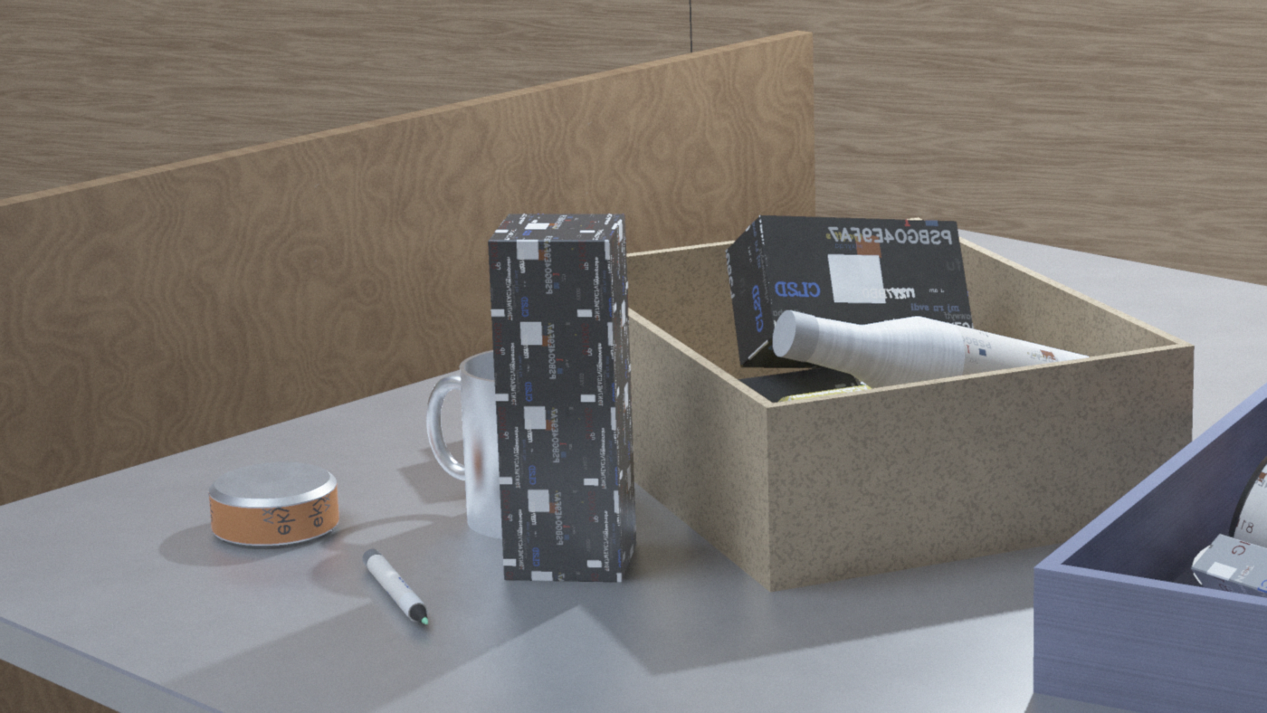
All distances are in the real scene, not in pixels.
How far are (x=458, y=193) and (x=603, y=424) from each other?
730 millimetres

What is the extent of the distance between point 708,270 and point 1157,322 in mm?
422

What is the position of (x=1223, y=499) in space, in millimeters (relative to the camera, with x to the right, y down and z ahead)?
(377, 92, 1826)

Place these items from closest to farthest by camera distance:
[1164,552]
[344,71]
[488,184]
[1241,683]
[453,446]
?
[1241,683]
[1164,552]
[453,446]
[488,184]
[344,71]

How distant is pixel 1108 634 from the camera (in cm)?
157.6

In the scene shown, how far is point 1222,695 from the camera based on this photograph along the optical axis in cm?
155.0

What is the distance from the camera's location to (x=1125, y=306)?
238.6 centimetres

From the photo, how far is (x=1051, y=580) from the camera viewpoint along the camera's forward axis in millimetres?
1586

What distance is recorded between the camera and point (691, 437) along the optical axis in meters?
1.870

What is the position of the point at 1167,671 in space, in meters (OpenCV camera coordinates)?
(0.292, 0.173, 1.563)

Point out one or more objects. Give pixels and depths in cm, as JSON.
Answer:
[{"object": "can", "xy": [273, 505], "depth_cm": 186.8}, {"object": "box", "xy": [563, 395], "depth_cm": 176.9}]

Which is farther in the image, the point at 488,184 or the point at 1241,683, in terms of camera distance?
the point at 488,184

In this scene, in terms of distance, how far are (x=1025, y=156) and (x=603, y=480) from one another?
2.805m

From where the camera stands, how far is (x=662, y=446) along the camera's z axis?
1926 millimetres

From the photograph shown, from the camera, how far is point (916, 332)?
1831 millimetres

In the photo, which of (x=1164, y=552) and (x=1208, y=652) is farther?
(x=1164, y=552)

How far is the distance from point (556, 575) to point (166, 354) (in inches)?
23.14

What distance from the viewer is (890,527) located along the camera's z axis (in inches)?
70.62
